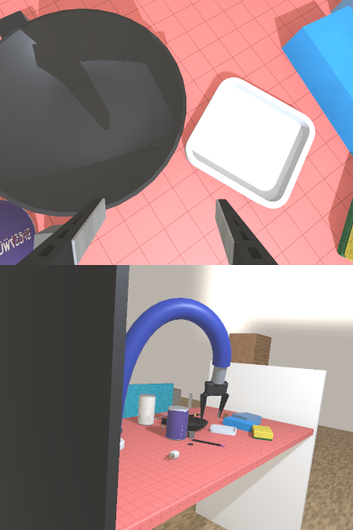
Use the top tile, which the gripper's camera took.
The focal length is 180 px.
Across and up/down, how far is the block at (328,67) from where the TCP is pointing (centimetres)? Right: 14.9 cm, then up: 8.9 cm.
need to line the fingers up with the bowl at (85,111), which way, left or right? Left.
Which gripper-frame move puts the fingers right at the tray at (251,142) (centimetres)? Right: 8.2 cm, then up: 1.8 cm, then forward: 8.2 cm.
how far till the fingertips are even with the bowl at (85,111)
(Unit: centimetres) Roughly 8.0 cm.
